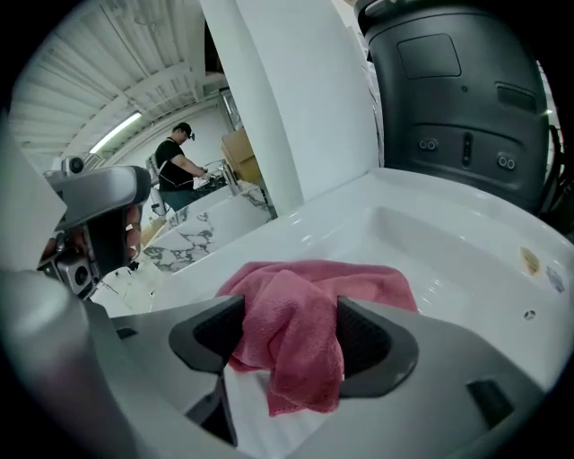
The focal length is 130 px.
Q: What distance is the surface at column 397, row 179 from the camera at? Report lengths in millimeters.
A: 206
Q: What distance is the surface at column 325, row 215 from the camera at? Report lengths in millimeters.
A: 201
Q: What distance is the surface at column 329, row 172 from the camera at? Report lengths in millimeters.
A: 226
Q: What distance is the surface at column 282, row 207 from the camera at? Report lengths in millimeters.
A: 358
Q: What distance is the surface at column 216, row 134 from the camera at? Report lengths in millimeters.
A: 2376
Q: What distance is the surface at column 242, row 183 from the camera at? Report lengths in millimeters.
A: 592
Q: Could you estimate how far the surface at column 197, row 246 is from the camera? Report lengths in millimeters.
A: 396
